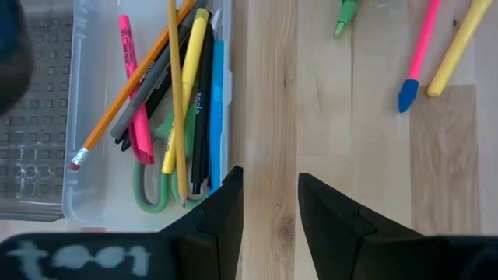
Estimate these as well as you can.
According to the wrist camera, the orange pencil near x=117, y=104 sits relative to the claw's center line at 15 mm up.
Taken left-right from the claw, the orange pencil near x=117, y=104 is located 120 mm to the left.
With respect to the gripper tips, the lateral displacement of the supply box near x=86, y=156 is 143 mm to the left.
